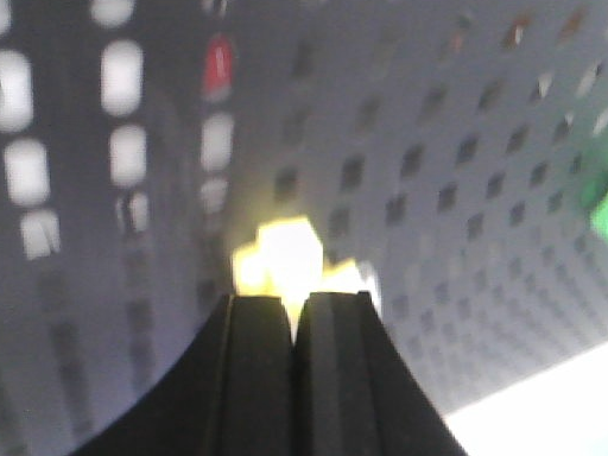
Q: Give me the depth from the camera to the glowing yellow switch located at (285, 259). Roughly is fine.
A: Approximately 13 cm
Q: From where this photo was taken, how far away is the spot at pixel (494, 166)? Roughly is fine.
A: Approximately 16 cm
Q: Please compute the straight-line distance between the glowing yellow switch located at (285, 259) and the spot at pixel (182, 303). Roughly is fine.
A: Approximately 3 cm
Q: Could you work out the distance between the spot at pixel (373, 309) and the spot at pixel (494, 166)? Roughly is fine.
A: Approximately 7 cm
